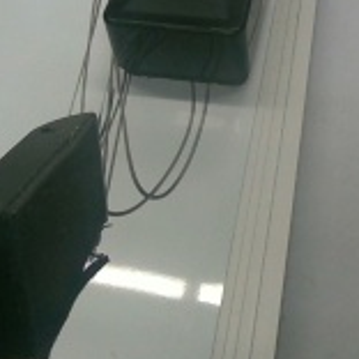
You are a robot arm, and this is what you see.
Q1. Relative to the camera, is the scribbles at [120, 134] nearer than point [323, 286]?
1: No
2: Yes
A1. 1: No

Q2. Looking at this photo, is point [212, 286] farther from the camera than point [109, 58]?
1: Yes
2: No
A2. 2: No

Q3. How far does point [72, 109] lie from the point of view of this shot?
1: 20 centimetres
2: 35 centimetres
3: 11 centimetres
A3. 1: 20 centimetres

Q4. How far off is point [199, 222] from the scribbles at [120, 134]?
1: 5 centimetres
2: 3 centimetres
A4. 1: 5 centimetres

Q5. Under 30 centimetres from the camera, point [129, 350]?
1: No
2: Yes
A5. 2: Yes

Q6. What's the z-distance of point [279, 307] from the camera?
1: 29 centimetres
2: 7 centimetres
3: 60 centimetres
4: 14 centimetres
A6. 4: 14 centimetres

